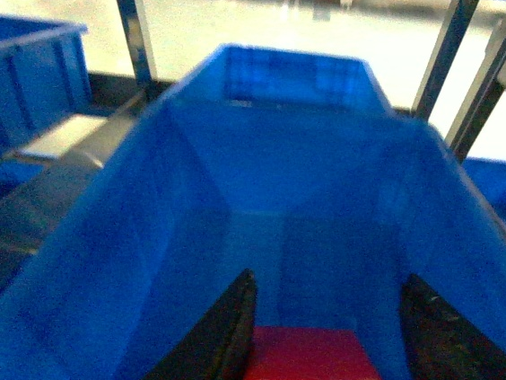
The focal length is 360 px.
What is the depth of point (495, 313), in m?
0.246
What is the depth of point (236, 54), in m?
0.793
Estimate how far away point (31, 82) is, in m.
0.666
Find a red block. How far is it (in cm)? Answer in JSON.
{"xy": [314, 375], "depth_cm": 7.7}
